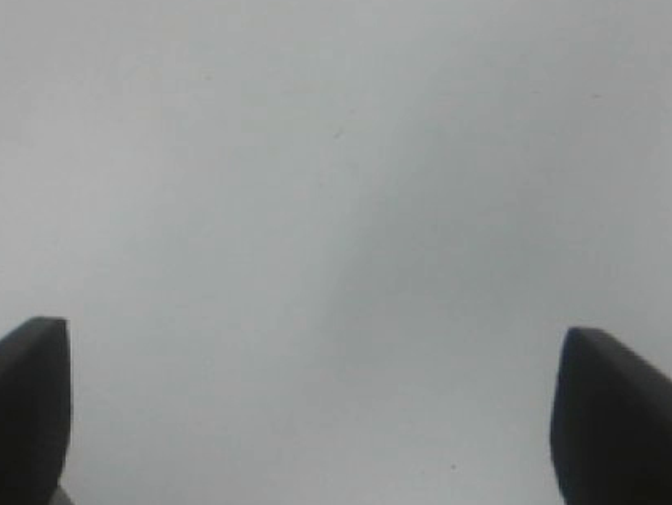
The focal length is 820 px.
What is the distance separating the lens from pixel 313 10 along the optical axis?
0.335 meters

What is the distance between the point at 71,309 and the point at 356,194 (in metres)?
0.125

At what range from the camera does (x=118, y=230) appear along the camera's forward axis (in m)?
0.334

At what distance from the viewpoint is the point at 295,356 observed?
341 mm

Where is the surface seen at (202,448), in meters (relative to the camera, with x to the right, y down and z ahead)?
(-0.054, 0.078, 0.339)

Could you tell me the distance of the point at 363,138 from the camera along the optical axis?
339 mm

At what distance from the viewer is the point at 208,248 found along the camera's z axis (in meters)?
0.336

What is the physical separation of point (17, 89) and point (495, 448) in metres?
0.244

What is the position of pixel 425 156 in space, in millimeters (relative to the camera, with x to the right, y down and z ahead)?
(37, -40, 342)

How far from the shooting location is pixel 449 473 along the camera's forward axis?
347 mm

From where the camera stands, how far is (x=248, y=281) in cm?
33.8

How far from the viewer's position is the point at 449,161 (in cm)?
34.3

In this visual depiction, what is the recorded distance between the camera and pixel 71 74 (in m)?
0.328

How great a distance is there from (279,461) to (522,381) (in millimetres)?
105

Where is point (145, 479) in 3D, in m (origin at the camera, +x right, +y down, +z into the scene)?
(-0.076, 0.090, 0.338)

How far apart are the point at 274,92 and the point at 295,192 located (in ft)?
0.140

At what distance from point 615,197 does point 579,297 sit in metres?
0.045

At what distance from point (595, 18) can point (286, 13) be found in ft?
0.434
